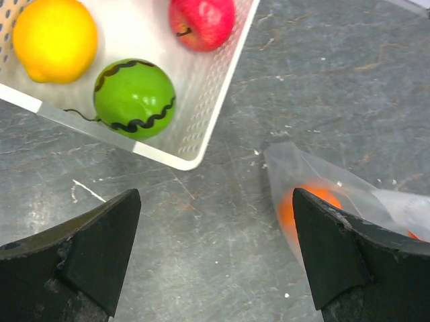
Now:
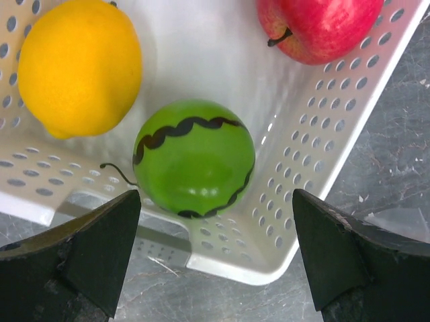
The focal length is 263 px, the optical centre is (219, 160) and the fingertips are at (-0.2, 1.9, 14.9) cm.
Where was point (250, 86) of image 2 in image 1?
[170, 69]
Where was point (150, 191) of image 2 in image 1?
[107, 110]
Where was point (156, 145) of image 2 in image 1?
[114, 73]
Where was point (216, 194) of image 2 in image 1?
[154, 102]
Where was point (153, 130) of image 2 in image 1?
[111, 67]
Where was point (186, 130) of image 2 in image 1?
[132, 64]
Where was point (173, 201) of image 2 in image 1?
[125, 110]
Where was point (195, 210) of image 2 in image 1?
[140, 118]
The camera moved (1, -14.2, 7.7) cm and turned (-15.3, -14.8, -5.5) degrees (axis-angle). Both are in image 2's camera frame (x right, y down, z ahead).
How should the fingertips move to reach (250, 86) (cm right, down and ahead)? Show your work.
In image 1: (170, 69)
Lens distortion: small
Without the rotation = (170, 69) rotated by (15.3, 14.8, 5.5) degrees = (251, -20)
Shift in y = -20 − 86 = -106 px
Pixels from centre = -20 − 160 = -180 px
Depth = (focal length × move down − pixels from centre × move ahead) / shift = (263 × (-14.2) − (-180) × 7.7) / (-106) = (-3734.6 − (-1386)) / (-106) = -2348.6 / (-106) = 22.2 cm
Right of the camera = (x − centre x) × depth / focal length = (250 − 219) × 22.2 / 263 = 2.6 cm
Down from the camera = (y − centre y) × depth / focal length = (86 − 160) × 22.2 / 263 = -6.2 cm
Offset = (right, down, depth) − fingertips = (2.6, -6.2, 22.2) − (-0.2, 1.9, 14.9) = (2.8, -8.1, 7.3) cm
Is that point where the fingertips would close? no
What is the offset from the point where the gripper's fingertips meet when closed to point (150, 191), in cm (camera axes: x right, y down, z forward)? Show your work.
In image 1: (107, 110)
Lens distortion: small
Without the rotation = (107, 110) rotated by (15.3, 14.8, 5.5) degrees = (183, 30)
Shift in y = 30 − 191 = -161 px
Pixels from centre = 30 − 160 = -130 px
Depth = (focal length × move down − pixels from centre × move ahead) / shift = (263 × (-14.2) − (-130) × 7.7) / (-161) = (-3734.6 − (-1001)) / (-161) = -2733.6 / (-161) = 17.0 cm
Right of the camera = (x − centre x) × depth / focal length = (150 − 219) × 17.0 / 263 = -4.5 cm
Down from the camera = (y − centre y) × depth / focal length = (191 − 160) × 17.0 / 263 = 2.0 cm
Offset = (right, down, depth) − fingertips = (-4.5, 2.0, 17.0) − (-0.2, 1.9, 14.9) = (-4.3, 0.1, 2.1) cm
Is that point where the fingertips would close? maybe
